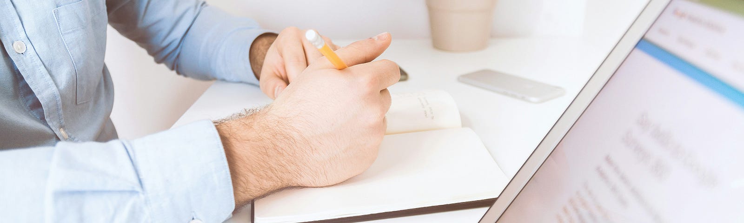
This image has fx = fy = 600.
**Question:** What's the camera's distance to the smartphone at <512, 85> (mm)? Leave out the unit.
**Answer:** 658

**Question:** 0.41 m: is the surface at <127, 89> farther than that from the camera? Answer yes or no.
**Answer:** yes

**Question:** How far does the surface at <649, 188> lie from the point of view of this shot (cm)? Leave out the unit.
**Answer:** 28.0

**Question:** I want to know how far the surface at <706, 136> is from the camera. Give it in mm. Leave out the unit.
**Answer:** 267

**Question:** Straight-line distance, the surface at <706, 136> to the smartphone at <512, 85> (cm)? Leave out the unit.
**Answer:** 39.4

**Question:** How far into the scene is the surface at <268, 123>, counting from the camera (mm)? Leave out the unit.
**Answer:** 448

